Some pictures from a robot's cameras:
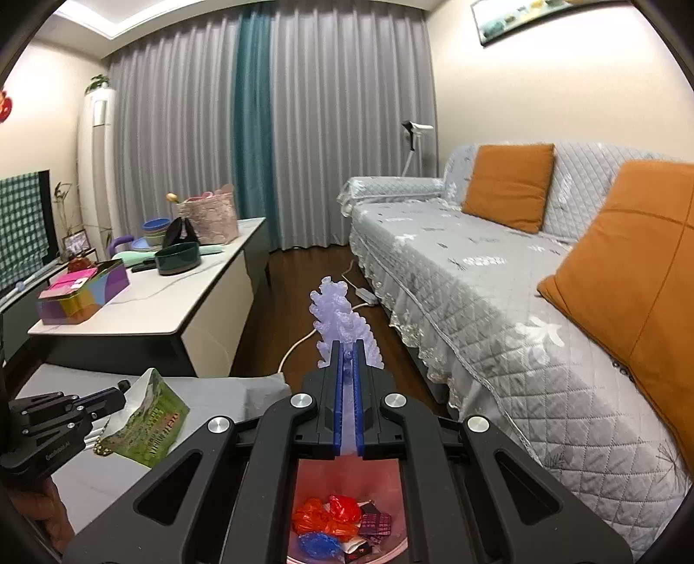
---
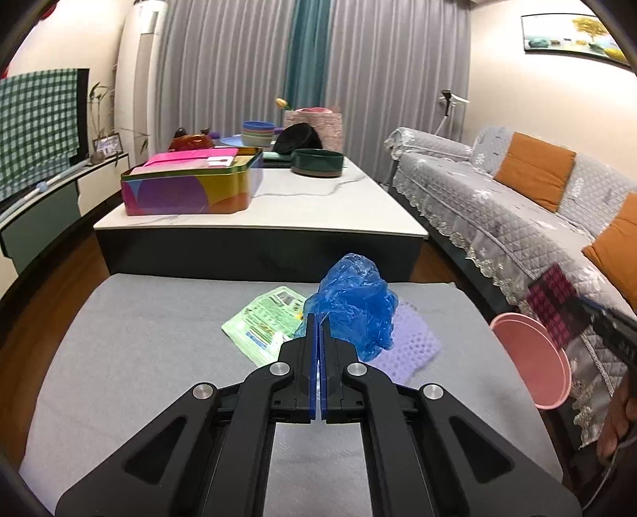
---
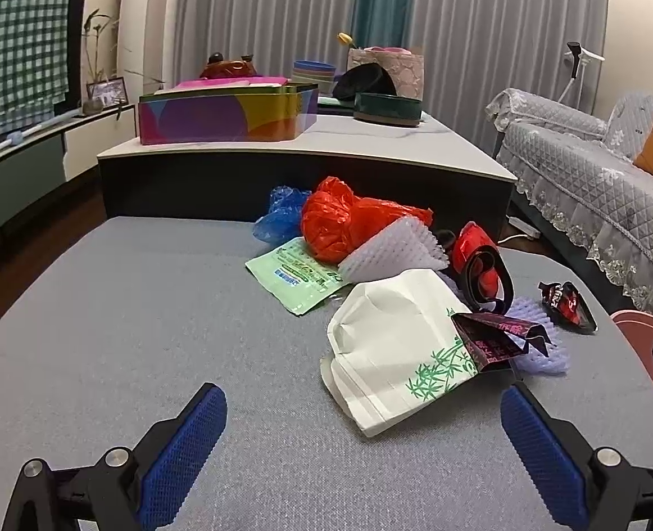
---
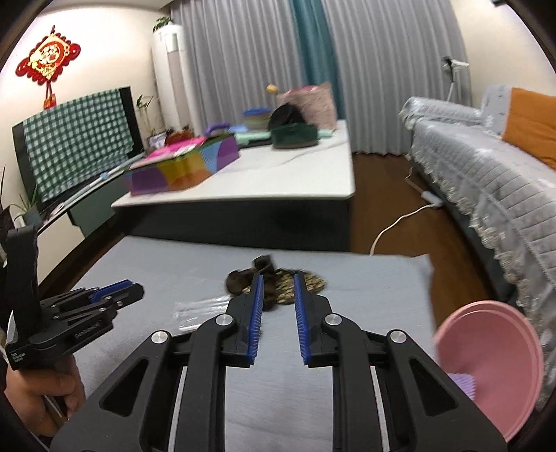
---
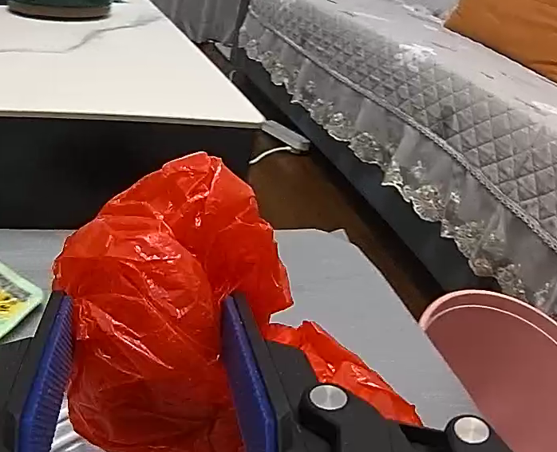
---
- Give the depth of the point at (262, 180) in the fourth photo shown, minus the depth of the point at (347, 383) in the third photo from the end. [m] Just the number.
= 0.161
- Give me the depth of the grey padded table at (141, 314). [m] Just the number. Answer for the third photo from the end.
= 0.289
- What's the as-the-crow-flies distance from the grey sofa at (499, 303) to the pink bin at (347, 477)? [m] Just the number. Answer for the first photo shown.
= 0.421
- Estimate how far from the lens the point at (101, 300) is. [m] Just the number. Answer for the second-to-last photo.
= 0.137
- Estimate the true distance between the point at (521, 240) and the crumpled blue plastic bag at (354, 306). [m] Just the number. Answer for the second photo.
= 0.819
